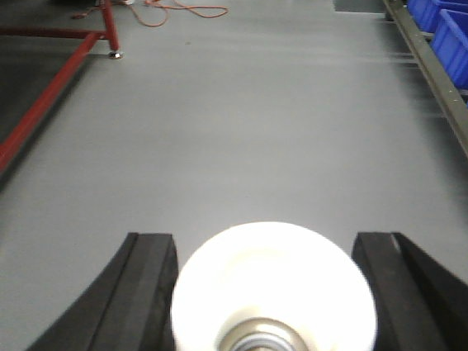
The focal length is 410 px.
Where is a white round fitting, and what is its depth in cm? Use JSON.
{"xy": [268, 291], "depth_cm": 12.3}
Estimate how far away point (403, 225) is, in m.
1.524
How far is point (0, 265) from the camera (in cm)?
134.3
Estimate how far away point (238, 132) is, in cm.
187.0
